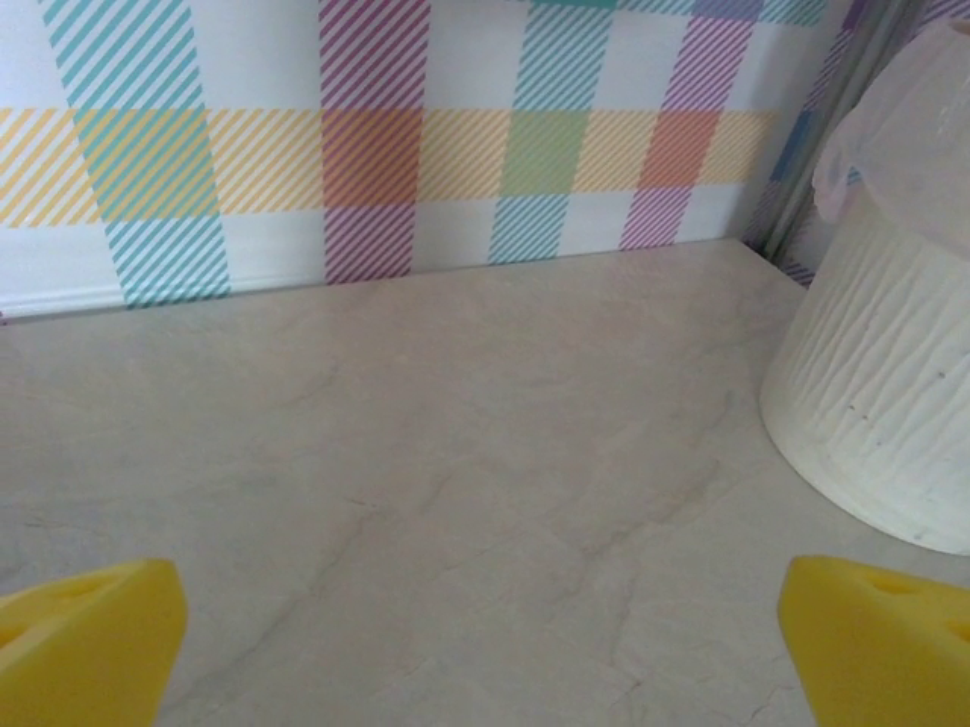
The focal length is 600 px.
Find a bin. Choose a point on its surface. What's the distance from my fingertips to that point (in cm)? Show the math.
Where the fingertips would meet: at (481, 590), depth ≈ 9.3 cm
Bin: at (894, 380), depth ≈ 38.3 cm
Ahead = object depth - fingertip depth = 38.3 - 9.3 = 29.0 cm
Right of the fingertips ≈ 27.1 cm
Down from the fingertips ≈ -2.5 cm
Total distance = sqrt(ahead^2 + right^2 + down^2) = sqrt(29.0^2 + 27.1^2 + (-2.5)^2) = 39.8 cm
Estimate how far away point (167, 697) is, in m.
0.291
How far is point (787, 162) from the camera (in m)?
0.746
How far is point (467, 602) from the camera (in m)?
0.352
